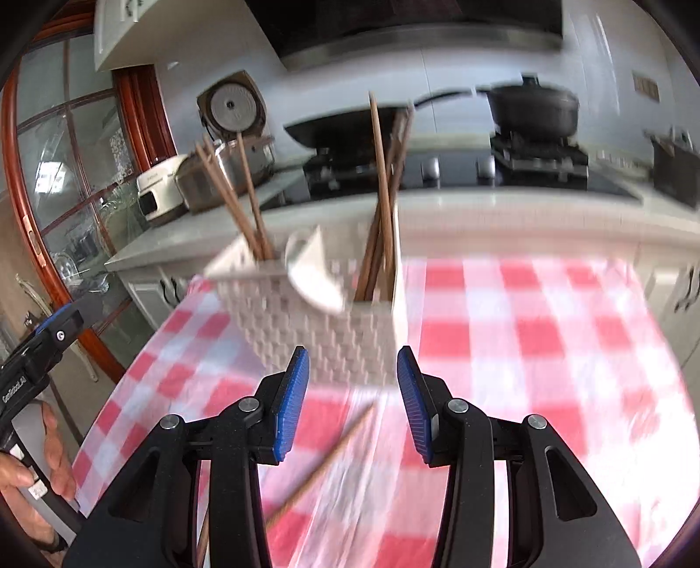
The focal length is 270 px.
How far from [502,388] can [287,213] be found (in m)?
0.425

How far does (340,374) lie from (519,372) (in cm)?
18.0

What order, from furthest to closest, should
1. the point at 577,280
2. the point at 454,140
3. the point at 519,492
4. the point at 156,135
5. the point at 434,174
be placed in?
1. the point at 156,135
2. the point at 454,140
3. the point at 434,174
4. the point at 577,280
5. the point at 519,492

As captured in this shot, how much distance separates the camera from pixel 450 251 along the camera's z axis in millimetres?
393

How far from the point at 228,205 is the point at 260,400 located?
20.9 centimetres

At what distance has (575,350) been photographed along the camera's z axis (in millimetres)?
215

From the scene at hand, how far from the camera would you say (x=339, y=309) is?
188 millimetres

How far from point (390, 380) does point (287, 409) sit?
6.67 inches

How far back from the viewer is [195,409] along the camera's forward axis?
0.867 ft

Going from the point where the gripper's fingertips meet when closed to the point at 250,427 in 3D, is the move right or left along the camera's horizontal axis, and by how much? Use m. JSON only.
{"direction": "left", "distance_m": 0.032}

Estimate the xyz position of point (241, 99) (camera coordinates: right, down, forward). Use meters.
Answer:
(-0.389, -0.671, 0.721)

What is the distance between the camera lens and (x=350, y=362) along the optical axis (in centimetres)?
22.7

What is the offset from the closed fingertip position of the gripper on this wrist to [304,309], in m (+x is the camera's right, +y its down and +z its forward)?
(-0.035, -0.022, 0.066)

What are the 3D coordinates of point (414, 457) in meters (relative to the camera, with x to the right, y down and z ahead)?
(0.052, 0.139, 0.187)

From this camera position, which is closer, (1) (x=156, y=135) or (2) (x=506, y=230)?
(2) (x=506, y=230)

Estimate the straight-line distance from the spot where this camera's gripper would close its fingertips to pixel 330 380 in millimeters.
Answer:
136

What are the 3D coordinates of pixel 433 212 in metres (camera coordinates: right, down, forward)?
(0.112, -0.105, 0.349)

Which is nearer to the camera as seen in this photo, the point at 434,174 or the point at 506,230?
the point at 506,230

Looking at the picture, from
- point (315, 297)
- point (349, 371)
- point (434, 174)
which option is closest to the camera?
point (315, 297)

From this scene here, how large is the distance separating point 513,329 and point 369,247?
19.3 centimetres

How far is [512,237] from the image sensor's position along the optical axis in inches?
13.62

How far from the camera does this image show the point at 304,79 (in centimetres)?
73.9

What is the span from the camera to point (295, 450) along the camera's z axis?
212 mm

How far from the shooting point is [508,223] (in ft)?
1.062

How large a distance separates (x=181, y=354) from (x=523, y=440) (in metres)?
0.435

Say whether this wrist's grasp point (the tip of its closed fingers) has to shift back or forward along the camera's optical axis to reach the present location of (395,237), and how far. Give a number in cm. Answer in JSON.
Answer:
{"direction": "forward", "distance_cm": 8.3}

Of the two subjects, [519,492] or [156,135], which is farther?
[156,135]
